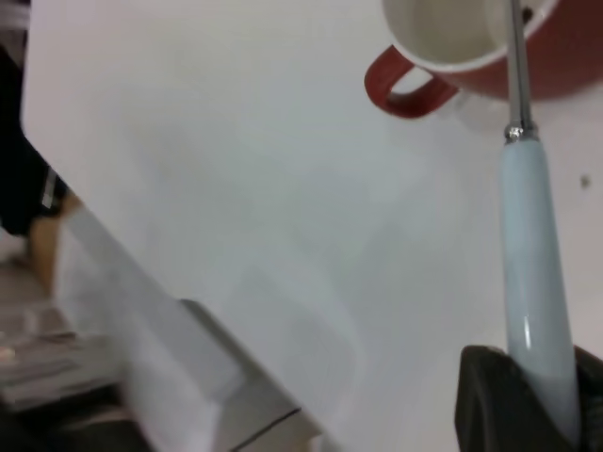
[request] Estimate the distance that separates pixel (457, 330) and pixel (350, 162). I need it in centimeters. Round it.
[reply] 12 cm
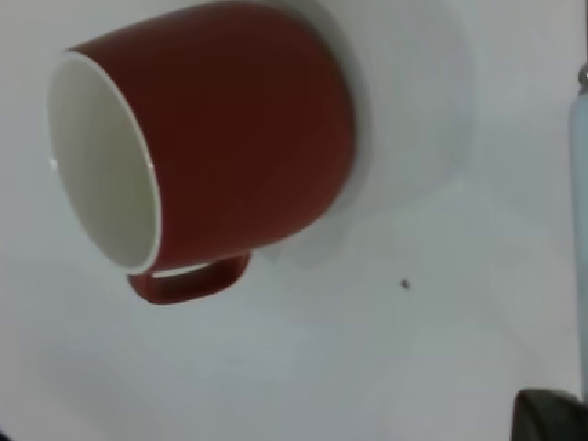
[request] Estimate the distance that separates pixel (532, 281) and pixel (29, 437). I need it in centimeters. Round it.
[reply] 66 cm
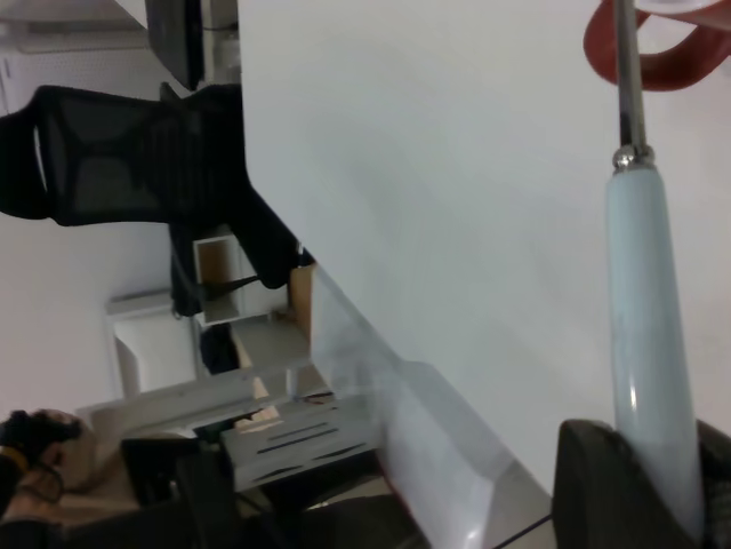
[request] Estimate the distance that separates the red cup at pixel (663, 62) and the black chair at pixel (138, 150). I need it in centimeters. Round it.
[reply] 212 cm
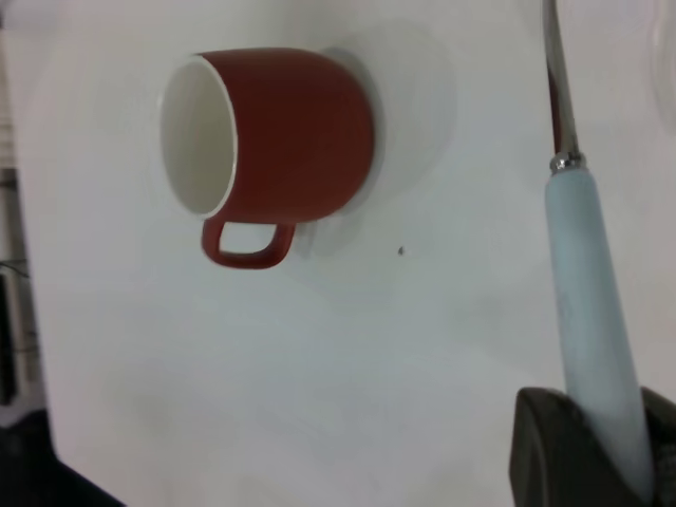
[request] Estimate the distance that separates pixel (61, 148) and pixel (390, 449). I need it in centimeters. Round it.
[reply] 54 cm
